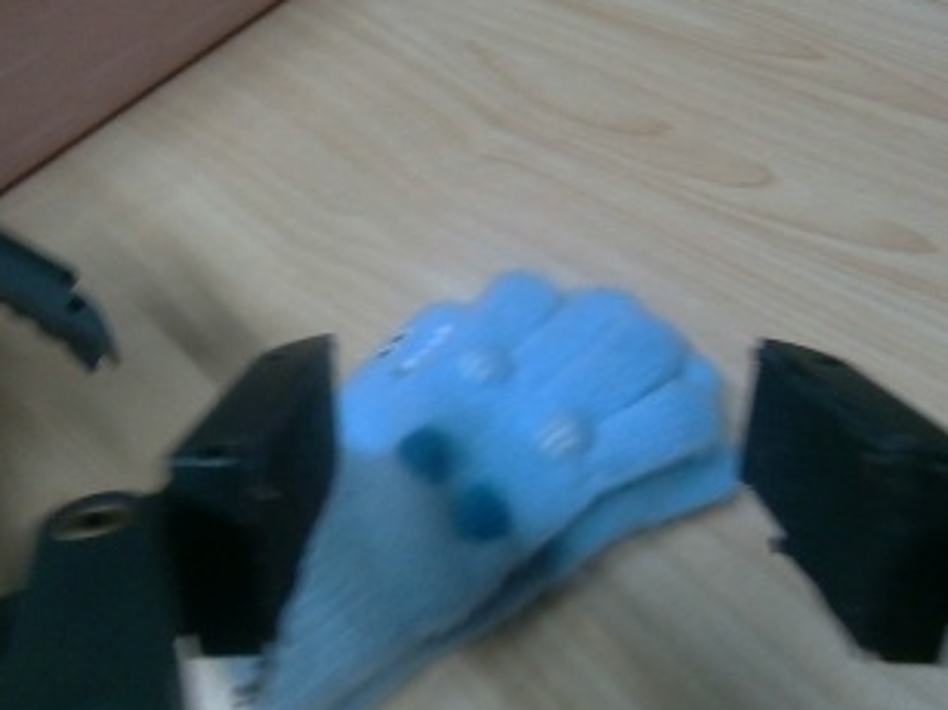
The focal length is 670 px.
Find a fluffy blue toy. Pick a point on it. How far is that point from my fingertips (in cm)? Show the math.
Where the fingertips would meet: at (527, 393), depth ~ 11.2 cm
Fluffy blue toy: at (532, 439), depth ~ 16.2 cm
Ahead = object depth - fingertip depth = 16.2 - 11.2 = 5.0 cm
Right of the fingertips ~ 0.5 cm
Down from the fingertips ~ 1.4 cm
Total distance = sqrt(ahead**2 + right**2 + down**2) = sqrt(5.0**2 + 0.5**2 + 1.4**2) = 5.2 cm
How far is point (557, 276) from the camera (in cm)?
21.2
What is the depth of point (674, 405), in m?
0.162
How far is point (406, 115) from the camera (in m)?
0.264
